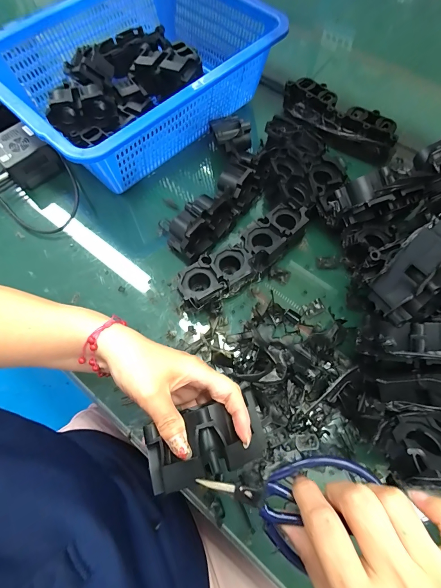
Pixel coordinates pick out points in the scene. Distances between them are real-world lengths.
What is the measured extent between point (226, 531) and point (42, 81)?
72.0 cm

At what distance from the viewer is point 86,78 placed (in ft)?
1.586

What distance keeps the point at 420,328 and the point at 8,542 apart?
0.372 metres

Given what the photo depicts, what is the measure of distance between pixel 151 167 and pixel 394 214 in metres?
0.365

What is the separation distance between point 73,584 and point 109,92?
2.051 ft

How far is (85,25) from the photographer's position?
0.518m

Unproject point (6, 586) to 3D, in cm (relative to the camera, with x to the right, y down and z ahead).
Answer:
(-13.0, 17.8, 18.7)

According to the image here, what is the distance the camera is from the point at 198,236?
43.2 centimetres

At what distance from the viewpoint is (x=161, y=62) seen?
0.468 m

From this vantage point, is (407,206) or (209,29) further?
(209,29)

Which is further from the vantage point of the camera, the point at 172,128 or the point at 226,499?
the point at 172,128

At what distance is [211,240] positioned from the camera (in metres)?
0.443

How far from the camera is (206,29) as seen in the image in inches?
22.58

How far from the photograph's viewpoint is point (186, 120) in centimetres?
45.9

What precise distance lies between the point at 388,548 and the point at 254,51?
1.792ft

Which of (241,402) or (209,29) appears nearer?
(241,402)

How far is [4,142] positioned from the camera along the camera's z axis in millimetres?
478

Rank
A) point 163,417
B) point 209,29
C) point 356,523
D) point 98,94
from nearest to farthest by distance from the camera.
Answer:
point 356,523
point 163,417
point 98,94
point 209,29

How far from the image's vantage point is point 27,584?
0.636 ft

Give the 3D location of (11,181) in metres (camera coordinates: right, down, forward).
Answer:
(-0.332, -0.179, 0.486)

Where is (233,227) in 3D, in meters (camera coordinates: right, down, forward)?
(0.019, -0.100, 0.458)

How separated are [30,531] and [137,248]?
1.437 ft

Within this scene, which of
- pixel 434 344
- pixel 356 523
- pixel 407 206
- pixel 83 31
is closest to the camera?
pixel 356 523
